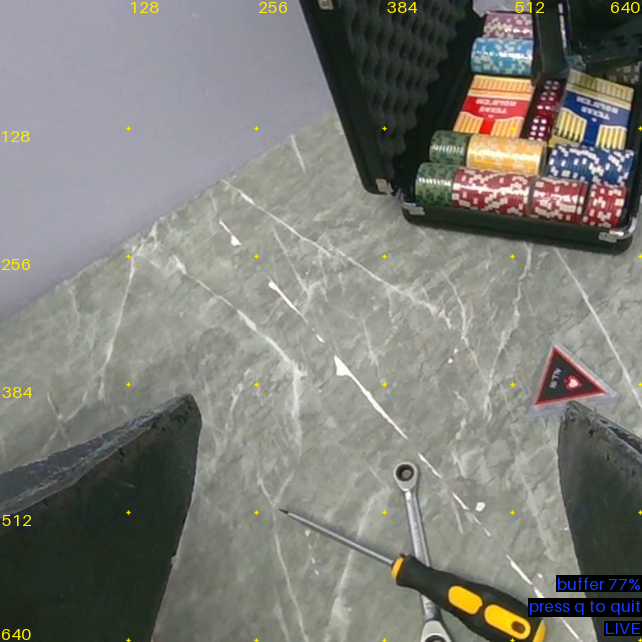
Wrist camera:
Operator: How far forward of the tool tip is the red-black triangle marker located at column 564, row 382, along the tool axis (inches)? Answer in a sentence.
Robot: Looking down the gripper's axis, the fingertips are behind the red-black triangle marker located at column 564, row 382 by 7.5 in.
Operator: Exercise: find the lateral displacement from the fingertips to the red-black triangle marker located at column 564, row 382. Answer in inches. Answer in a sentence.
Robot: Measured left/right from the fingertips, the red-black triangle marker located at column 564, row 382 sits 5.1 in right.
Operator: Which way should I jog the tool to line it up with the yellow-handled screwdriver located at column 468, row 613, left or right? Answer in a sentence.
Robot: The yellow-handled screwdriver located at column 468, row 613 lies to the gripper's right.
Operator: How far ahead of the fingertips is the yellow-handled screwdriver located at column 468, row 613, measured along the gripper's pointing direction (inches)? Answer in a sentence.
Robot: The remaining forward travel before the fingers are even with the yellow-handled screwdriver located at column 468, row 613 is 0.9 in.
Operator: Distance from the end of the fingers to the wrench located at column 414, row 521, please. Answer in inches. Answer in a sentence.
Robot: The separation between the fingertips and the wrench located at column 414, row 521 measures 12.0 in.
